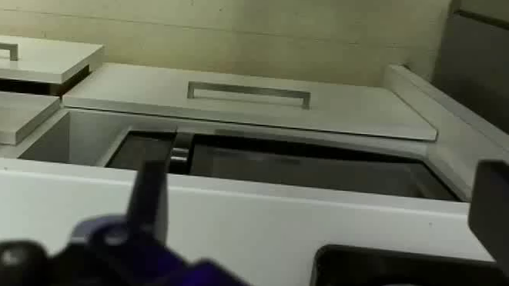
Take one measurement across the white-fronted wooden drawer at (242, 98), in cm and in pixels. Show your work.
Physical size ~ 70.2 cm
Opposite edges: (79, 84), (418, 115)
Size in the image = sqrt((418 - 79)**2 + (115 - 84)**2) = 340 px
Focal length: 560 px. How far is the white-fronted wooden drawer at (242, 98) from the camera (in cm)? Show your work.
Depth = focal length * physical size / size in the image = 560 * 70.2 / 340 = 115.6 cm
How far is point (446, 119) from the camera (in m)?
1.062
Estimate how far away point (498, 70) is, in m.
1.178
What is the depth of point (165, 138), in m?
1.023
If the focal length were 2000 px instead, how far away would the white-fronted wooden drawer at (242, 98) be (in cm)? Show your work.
Depth = focal length * physical size / size in the image = 2000 * 70.2 / 340 = 412.9 cm
